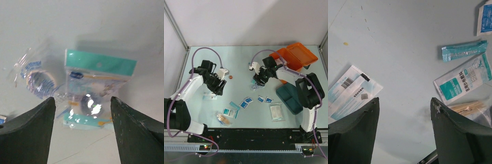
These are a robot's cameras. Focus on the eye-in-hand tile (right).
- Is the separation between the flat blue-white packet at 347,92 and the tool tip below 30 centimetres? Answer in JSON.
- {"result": true}
